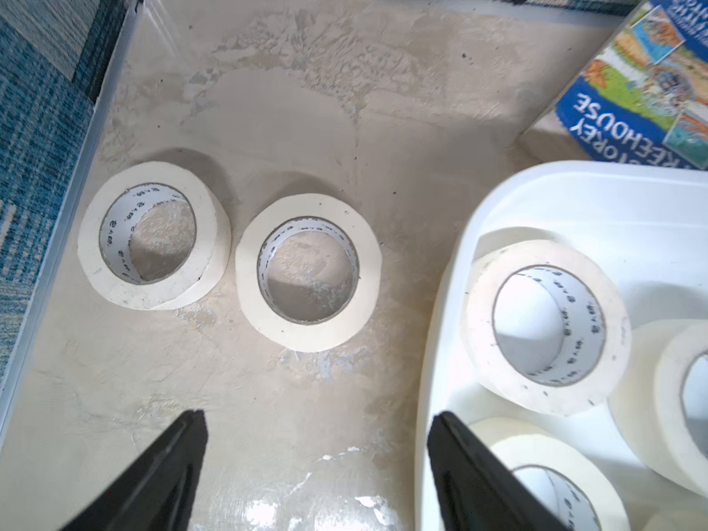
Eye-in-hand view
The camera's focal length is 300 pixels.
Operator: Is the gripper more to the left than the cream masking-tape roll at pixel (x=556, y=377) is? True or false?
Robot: true
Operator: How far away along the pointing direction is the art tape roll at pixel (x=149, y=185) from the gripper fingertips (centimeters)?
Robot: I'd say 18.6 centimeters.
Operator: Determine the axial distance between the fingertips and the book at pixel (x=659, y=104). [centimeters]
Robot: Around 21.5 centimeters forward.
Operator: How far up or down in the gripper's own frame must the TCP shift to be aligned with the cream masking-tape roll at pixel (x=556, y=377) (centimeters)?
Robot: Move the gripper 8.3 centimeters down.
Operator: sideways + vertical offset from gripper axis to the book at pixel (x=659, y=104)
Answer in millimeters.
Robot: The in-plane displacement from the gripper axis to the book at pixel (x=659, y=104) amounts to 282 millimeters to the right and 84 millimeters up.
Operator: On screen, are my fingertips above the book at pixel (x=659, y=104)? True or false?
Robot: False.
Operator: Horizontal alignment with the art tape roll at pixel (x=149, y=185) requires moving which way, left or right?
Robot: The answer is left.
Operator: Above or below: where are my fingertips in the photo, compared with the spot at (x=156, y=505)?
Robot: The fingertips appear above the spot at (x=156, y=505) in the photo.
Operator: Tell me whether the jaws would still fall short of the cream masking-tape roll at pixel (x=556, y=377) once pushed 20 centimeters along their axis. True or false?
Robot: false
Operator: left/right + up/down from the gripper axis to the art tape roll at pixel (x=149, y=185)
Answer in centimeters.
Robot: Shift 14.7 centimeters to the left and 2.7 centimeters up.
